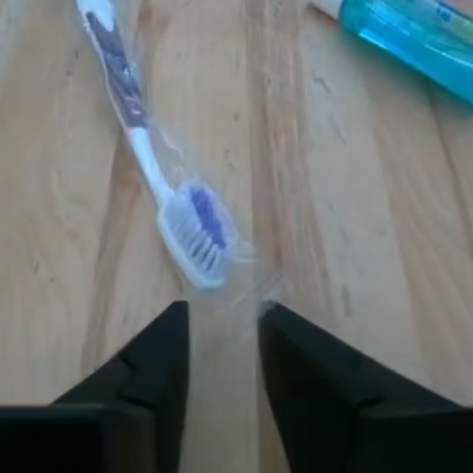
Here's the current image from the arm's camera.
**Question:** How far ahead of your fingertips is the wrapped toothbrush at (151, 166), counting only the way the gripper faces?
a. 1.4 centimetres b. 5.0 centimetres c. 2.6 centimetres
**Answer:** b.

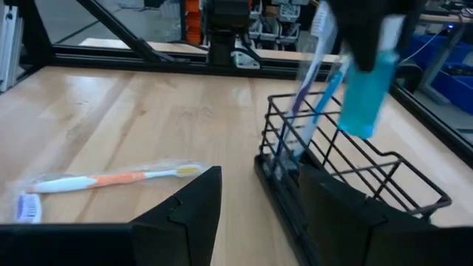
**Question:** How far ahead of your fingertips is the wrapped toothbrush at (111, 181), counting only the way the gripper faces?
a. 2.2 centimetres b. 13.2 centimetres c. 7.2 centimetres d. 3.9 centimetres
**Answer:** b.

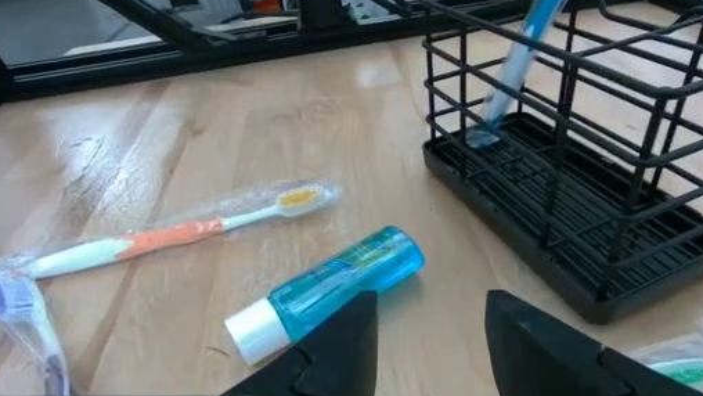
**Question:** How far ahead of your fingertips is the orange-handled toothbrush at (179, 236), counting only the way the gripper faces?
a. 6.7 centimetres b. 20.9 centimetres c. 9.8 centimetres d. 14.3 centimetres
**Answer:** d.

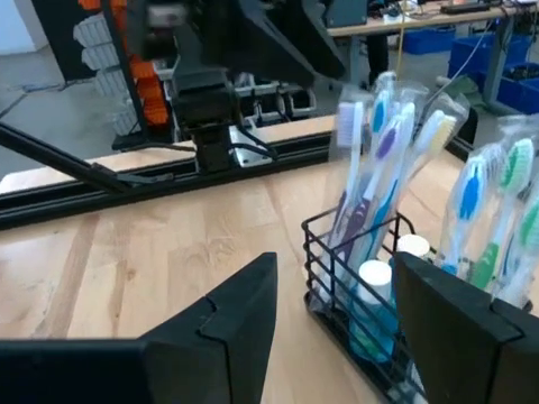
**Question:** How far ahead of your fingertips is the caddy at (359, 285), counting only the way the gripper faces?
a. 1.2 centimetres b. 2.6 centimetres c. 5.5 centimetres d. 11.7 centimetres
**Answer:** d.

